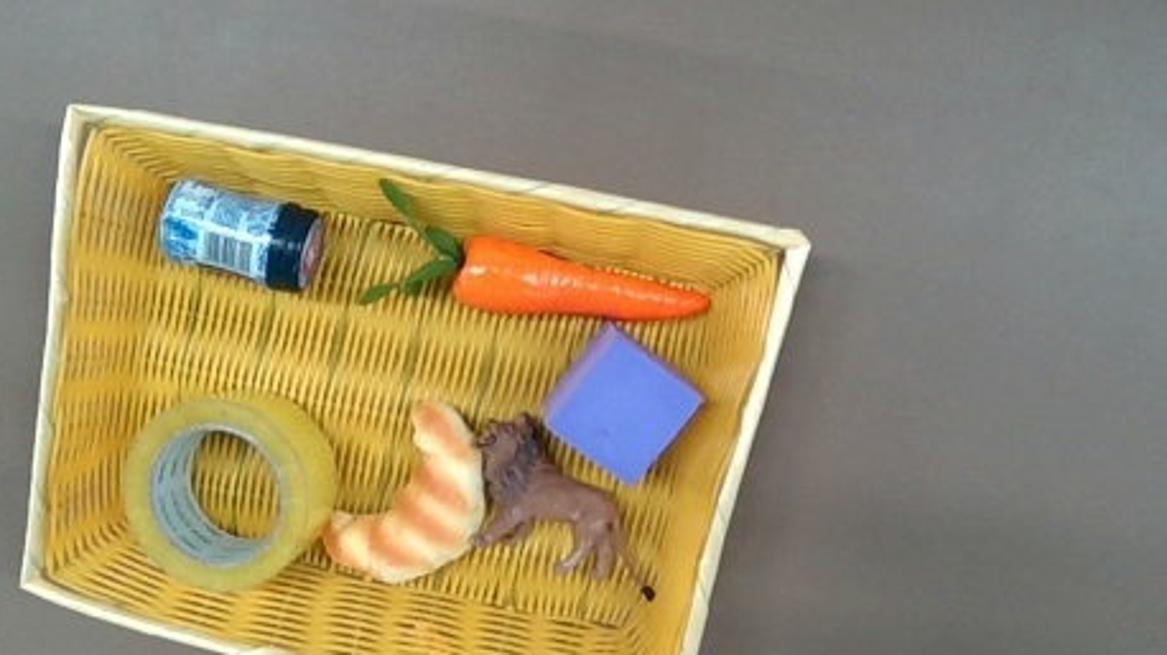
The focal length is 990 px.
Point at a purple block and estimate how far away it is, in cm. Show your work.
Location: (620, 403)
Endpoints: (572, 368), (668, 444)
Size in the image = sqrt((668 - 572)^2 + (444 - 368)^2) = 122 px
Physical size ≈ 6.6 cm
Depth = focal length * physical size / size in the image = 990 * 6.6 / 122 = 53.6 cm
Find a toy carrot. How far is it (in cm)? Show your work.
Location: (505, 276)
Endpoints: (436, 251), (709, 300)
Size in the image = sqrt((709 - 436)^2 + (300 - 251)^2) = 277 px
Physical size ≈ 15.7 cm
Depth = focal length * physical size / size in the image = 990 * 15.7 / 277 = 56.1 cm
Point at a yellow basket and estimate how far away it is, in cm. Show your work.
Location: (500, 633)
Endpoints: (47, 362), (736, 487)
Size in the image = sqrt((736 - 47)^2 + (487 - 362)^2) = 700 px
Physical size ≈ 38.7 cm
Depth = focal length * physical size / size in the image = 990 * 38.7 / 700 = 54.7 cm
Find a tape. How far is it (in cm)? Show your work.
Location: (184, 541)
Endpoints: (126, 493), (335, 493)
Size in the image = 335 - 126 = 209 px
Physical size ≈ 11.9 cm
Depth = focal length * physical size / size in the image = 990 * 11.9 / 209 = 56.4 cm
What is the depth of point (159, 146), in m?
0.516
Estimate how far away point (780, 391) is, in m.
0.584
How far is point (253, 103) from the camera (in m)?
0.573
